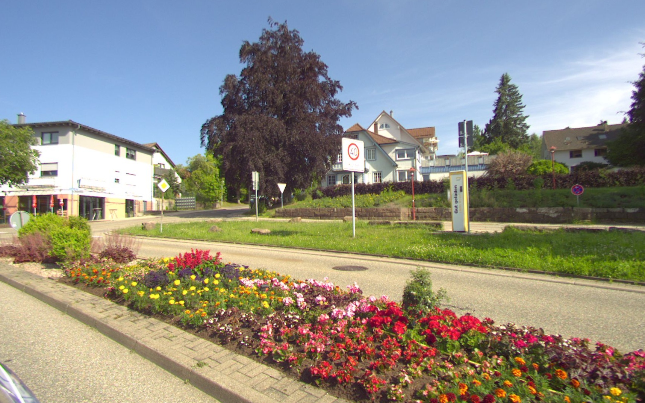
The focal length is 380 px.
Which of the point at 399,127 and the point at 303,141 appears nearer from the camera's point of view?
the point at 303,141

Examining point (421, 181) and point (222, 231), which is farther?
point (421, 181)

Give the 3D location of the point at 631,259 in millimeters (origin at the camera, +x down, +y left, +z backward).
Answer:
(1095, -6030, -7584)

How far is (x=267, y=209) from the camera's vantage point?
112 feet

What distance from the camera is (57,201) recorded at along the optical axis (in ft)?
109

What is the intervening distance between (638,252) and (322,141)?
81.6 ft

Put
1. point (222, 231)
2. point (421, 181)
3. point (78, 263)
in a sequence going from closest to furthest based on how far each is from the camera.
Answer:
point (78, 263), point (222, 231), point (421, 181)

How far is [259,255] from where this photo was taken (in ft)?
36.4

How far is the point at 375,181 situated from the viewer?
46.0m

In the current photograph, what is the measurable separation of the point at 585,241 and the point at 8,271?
1267cm

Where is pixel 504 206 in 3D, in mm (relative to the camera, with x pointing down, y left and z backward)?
(296, -11880, -24962)

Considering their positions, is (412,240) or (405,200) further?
(405,200)

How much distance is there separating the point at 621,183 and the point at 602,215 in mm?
13820

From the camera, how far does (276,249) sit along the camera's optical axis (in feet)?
40.3

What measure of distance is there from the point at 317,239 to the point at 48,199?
107ft

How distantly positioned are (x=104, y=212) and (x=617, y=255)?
41.4 m

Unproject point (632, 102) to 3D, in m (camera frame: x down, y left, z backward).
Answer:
(-12.89, -41.22, -51.37)

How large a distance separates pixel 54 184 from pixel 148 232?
74.7ft

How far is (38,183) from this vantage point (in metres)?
33.5

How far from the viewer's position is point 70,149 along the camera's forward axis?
110 feet

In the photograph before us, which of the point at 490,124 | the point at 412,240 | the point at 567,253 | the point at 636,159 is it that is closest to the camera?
the point at 567,253

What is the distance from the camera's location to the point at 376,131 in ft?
169

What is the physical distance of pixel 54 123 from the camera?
33046 mm
